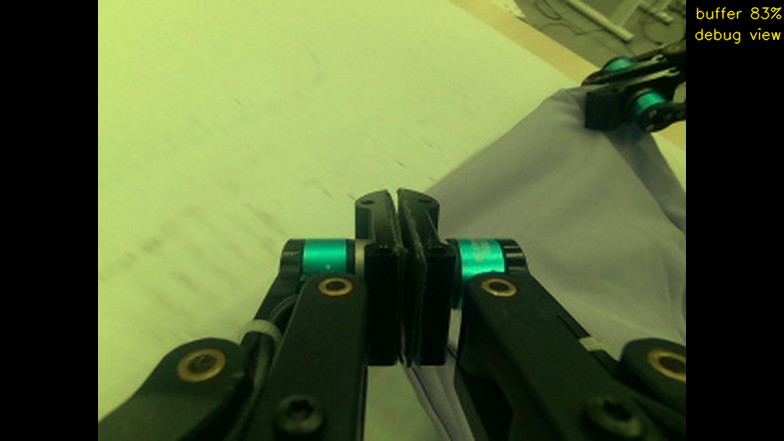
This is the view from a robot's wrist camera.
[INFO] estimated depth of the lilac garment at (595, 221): 0.25 meters.
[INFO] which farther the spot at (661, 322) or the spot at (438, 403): The spot at (661, 322).
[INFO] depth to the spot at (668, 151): 0.35 meters.
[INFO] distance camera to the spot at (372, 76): 0.28 meters.
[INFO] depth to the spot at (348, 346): 0.06 meters.
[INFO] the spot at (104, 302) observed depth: 0.14 meters.
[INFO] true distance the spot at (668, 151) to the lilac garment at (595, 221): 0.16 meters.
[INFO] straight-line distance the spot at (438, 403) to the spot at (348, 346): 0.10 meters.
